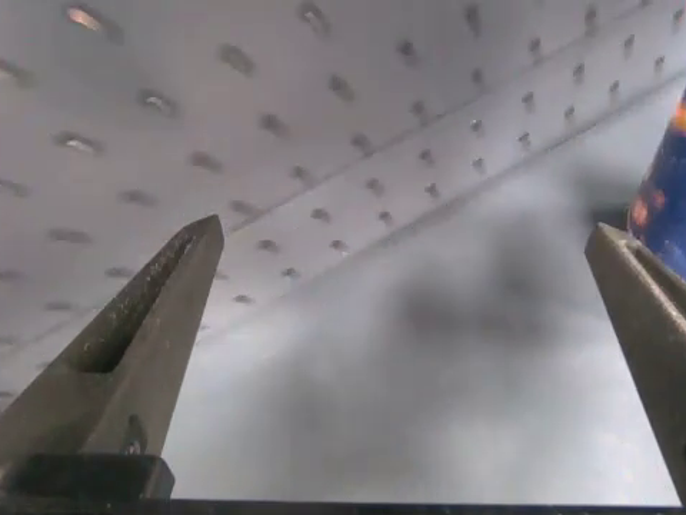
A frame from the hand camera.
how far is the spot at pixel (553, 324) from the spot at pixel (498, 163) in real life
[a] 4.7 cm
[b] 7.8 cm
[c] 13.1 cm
[b]
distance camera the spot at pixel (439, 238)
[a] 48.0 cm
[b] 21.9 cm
[b]
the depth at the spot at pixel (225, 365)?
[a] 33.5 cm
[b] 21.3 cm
[b]
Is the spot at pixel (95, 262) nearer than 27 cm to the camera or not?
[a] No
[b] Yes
[b]
